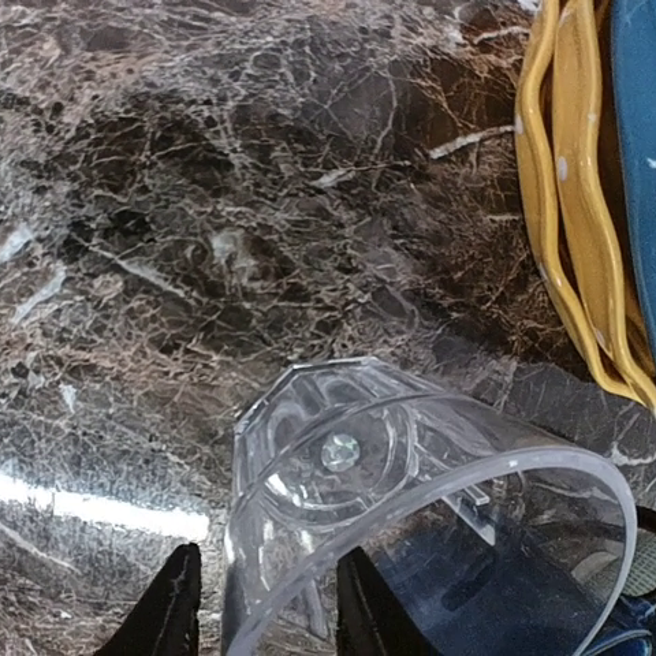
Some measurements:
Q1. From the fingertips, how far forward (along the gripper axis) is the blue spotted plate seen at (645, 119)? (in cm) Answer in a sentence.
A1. The approach-axis offset between the TCP and the blue spotted plate seen at (645, 119) is 2.3 cm.

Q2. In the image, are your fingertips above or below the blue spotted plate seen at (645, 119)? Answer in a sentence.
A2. In the image, the fingertips are below the blue spotted plate seen at (645, 119).

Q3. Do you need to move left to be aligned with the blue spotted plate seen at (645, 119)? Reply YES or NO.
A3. NO.

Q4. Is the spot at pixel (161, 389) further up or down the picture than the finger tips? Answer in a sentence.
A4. The spot at pixel (161, 389) is further up in the picture.

